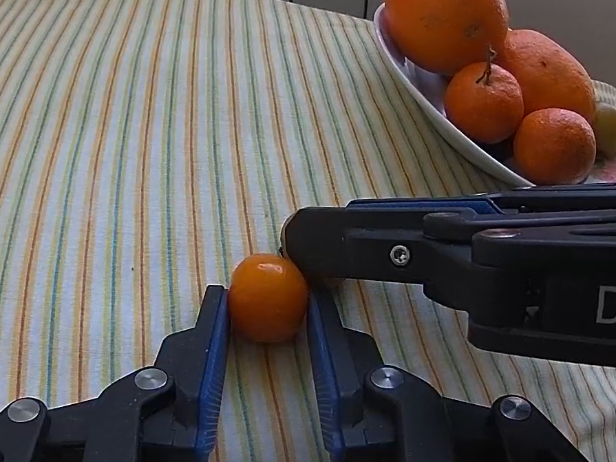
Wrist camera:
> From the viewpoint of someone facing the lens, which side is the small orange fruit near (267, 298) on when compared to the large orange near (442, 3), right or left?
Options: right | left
right
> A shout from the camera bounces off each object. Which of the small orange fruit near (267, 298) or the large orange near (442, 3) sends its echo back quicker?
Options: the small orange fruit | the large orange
the small orange fruit
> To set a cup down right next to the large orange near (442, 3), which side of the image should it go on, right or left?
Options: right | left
right
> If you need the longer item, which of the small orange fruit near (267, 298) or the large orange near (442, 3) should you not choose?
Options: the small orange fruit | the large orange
the small orange fruit
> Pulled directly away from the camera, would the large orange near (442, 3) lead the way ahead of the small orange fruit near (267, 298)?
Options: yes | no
yes
